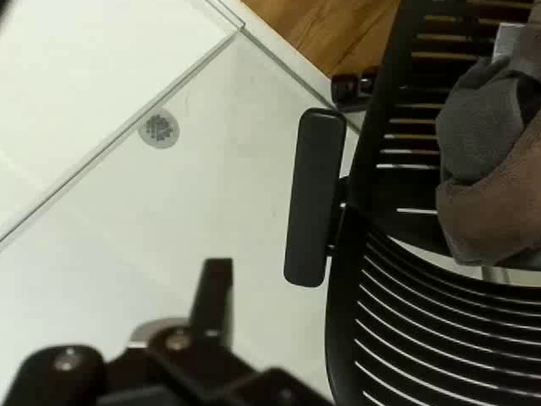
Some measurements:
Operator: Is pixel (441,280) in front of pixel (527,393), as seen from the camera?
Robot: no
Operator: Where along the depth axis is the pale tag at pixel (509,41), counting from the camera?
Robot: 79.8 cm
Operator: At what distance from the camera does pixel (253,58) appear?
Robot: 141.4 cm
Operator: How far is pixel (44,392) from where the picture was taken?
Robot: 9.9 cm
